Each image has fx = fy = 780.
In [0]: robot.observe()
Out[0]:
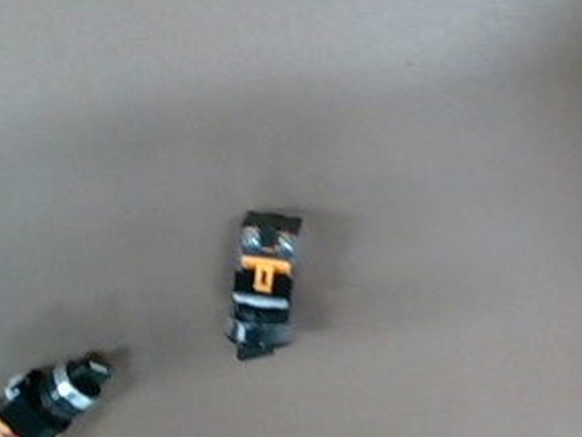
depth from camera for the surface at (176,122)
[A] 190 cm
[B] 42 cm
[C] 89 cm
B
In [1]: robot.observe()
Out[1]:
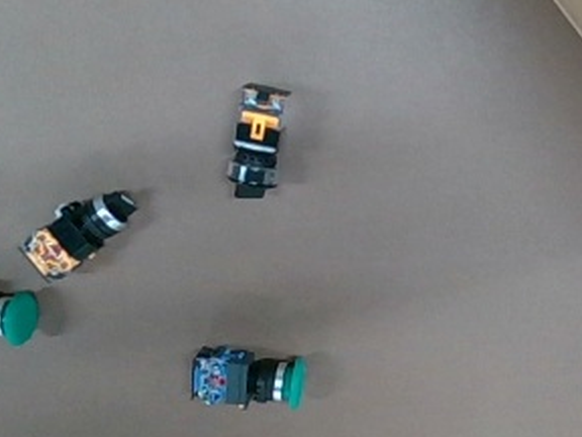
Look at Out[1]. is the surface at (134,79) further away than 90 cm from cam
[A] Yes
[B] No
B
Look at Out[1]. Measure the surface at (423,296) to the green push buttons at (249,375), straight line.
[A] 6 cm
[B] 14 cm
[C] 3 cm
B
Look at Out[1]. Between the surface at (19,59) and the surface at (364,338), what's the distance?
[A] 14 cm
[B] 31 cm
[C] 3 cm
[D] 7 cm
B
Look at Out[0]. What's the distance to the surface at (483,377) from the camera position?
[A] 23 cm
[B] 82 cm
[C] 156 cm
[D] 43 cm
D
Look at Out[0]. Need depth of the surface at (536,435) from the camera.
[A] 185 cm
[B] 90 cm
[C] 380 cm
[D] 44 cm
D
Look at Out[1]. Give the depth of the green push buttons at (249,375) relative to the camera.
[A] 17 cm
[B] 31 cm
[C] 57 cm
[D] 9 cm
C
